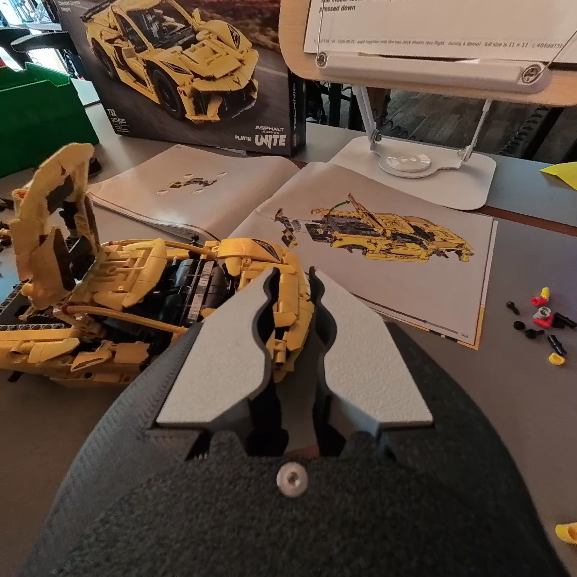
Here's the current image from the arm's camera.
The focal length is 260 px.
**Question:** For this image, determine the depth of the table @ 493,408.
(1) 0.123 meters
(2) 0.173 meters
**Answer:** (2)

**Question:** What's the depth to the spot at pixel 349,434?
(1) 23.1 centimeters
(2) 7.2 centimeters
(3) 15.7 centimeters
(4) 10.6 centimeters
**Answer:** (2)

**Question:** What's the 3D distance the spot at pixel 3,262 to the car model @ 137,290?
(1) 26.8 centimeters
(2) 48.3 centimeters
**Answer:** (1)

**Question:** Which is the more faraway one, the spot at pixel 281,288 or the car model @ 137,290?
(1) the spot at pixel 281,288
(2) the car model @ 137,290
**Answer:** (1)

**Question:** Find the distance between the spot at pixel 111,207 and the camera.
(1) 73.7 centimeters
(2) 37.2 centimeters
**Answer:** (2)

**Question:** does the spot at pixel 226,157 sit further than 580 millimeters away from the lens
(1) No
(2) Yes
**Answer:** (1)

